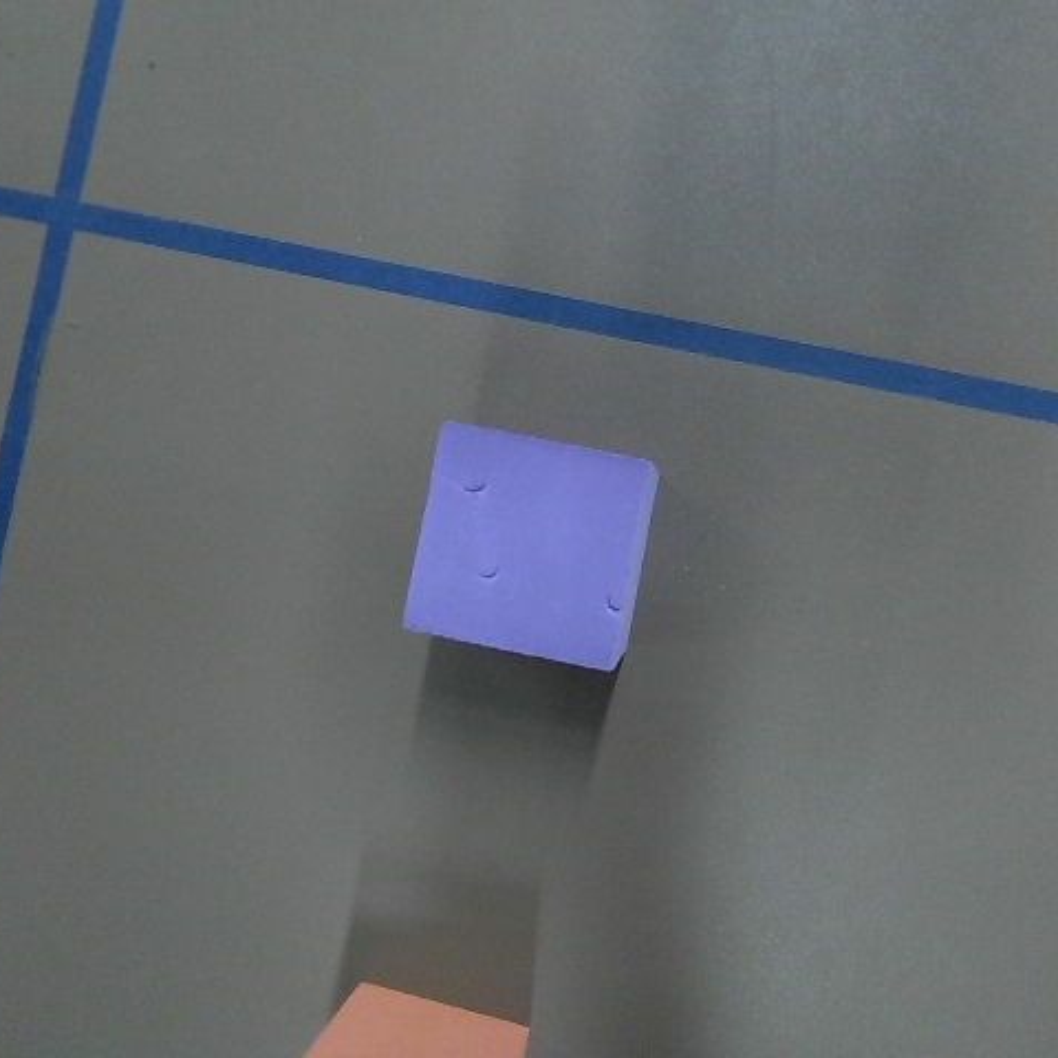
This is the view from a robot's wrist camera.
(1) What's the distance from my viewpoint to the purple block?
1. 23.1 inches 2. 11.2 inches 3. 47.7 inches
Solution: 2.
(2) To grasp the purple block, what opening width is needed?
1. 2.5 inches 2. 1.1 inches 3. 0.5 inches 4. 0.2 inches
Solution: 1.
